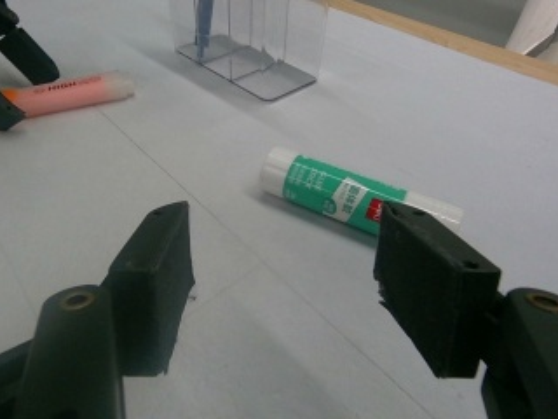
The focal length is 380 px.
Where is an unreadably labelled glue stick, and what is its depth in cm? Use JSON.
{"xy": [344, 196], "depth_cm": 18.1}
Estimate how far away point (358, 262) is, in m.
0.180
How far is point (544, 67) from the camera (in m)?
0.375
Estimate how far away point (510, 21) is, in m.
1.362
